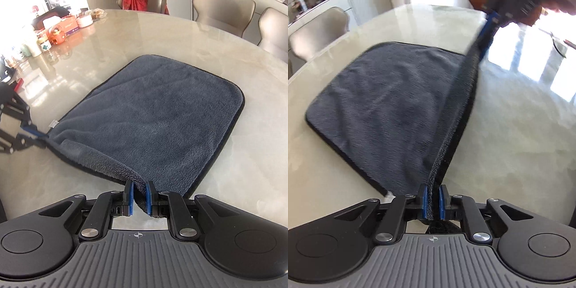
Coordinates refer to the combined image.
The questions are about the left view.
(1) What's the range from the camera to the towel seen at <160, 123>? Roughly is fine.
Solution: 26 cm
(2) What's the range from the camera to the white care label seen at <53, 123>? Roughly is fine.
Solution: 31 cm
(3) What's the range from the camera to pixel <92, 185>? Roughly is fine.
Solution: 23 cm
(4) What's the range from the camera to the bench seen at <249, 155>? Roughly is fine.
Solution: 23 cm
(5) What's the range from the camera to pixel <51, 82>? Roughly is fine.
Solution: 40 cm
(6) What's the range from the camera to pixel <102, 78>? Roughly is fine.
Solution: 36 cm
